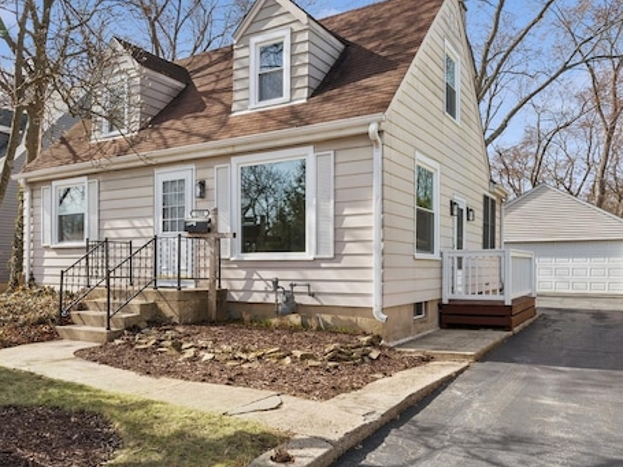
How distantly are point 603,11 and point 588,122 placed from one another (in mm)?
11261

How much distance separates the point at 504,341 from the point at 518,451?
503cm

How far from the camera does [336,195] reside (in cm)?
800

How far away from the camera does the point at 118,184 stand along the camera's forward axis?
10.5m

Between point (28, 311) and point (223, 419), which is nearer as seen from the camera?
point (223, 419)

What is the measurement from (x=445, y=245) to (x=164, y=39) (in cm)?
1667

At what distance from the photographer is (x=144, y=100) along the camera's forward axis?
430 inches

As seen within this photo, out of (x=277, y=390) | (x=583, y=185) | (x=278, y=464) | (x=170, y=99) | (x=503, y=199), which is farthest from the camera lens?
(x=583, y=185)

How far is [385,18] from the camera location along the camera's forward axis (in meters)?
10.4

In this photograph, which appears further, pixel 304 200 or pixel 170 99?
pixel 170 99

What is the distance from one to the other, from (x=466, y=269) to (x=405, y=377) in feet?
16.9

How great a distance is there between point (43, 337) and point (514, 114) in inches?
772

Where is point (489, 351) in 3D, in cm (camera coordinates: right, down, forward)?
(252, 168, 779)

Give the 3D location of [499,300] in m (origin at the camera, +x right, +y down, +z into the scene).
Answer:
(3.21, 1.16, 9.45)

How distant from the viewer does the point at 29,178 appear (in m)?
11.8

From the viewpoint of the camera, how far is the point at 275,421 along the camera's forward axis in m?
4.17

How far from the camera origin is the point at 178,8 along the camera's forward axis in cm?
2118

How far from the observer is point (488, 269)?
12050 millimetres

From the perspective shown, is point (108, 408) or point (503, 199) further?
point (503, 199)

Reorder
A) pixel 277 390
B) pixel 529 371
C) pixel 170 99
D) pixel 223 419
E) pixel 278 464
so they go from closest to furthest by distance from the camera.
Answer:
pixel 278 464
pixel 223 419
pixel 277 390
pixel 529 371
pixel 170 99

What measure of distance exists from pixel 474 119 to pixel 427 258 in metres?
4.98

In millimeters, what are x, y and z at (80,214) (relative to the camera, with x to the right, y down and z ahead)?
(-4882, -404, 11130)

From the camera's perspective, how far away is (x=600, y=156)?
31363 millimetres
